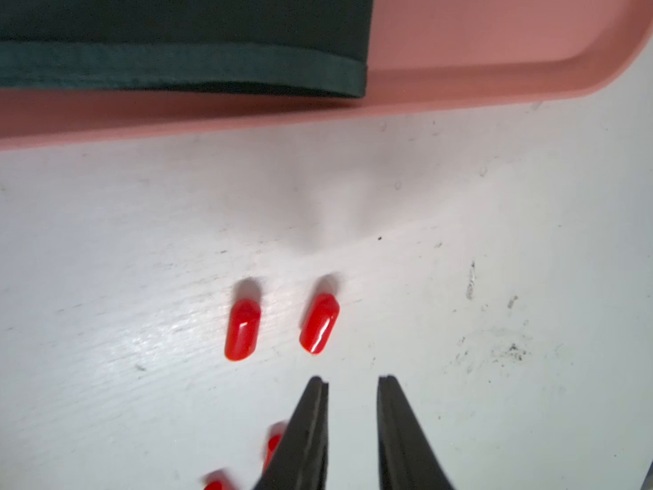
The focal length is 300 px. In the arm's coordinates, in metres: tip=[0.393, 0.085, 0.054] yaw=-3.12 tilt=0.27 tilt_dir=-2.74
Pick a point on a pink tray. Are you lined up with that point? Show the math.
Pink tray: at (492, 30)
Going straight down, the gripper lands at: (328, 316)
Offset right in the picture ≈ 0.060 m
Offset up in the picture ≈ 0.103 m
Picture right, in the arm's axes = (cos(yaw), sin(yaw)) = (cos(-3.12), sin(-3.12)) = (-1.000, -0.022)
Picture up, in the arm's axes = (-sin(yaw), cos(yaw)) = (0.022, -1.000)
Move = offset right * picture right + offset up * picture up = 0.060 * (-1.000, -0.022) + 0.103 * (0.022, -1.000) = (-0.058, -0.104) m
Goal = tip + move = (0.393, 0.085) + (-0.058, -0.104) = (0.335, -0.019) m
Length of the move = sqrt((-0.058)^2 + (-0.104)^2) = 0.119 m
Lined up (within 0.02 m)? 0.119 >= 0.02, so no
